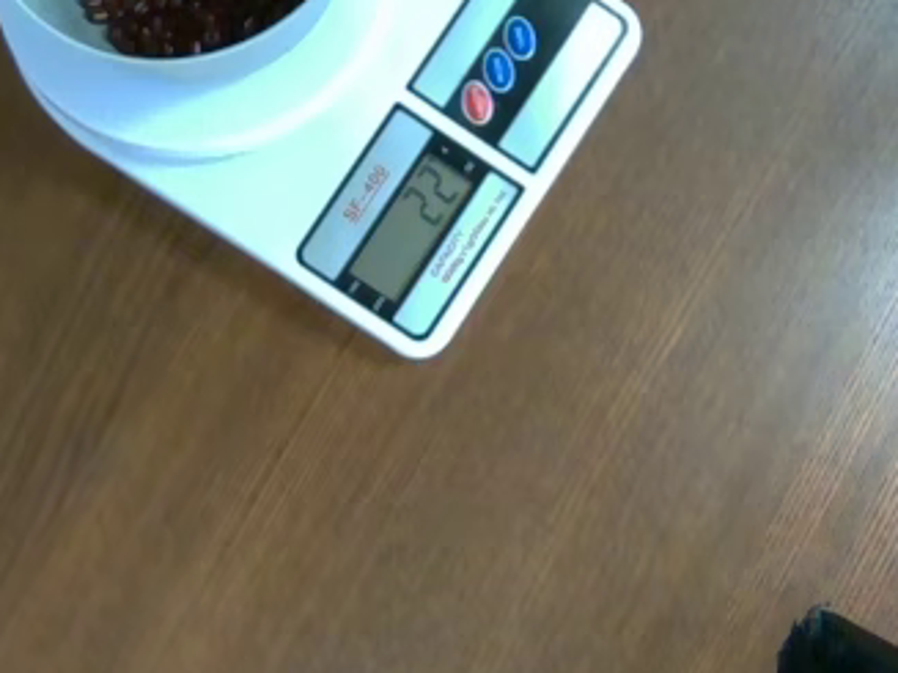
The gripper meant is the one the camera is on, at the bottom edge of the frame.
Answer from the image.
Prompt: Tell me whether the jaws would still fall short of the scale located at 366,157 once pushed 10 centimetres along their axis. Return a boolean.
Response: True

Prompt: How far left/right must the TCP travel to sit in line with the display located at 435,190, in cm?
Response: Right 2 centimetres

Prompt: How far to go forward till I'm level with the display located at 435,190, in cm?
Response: Roughly 24 centimetres

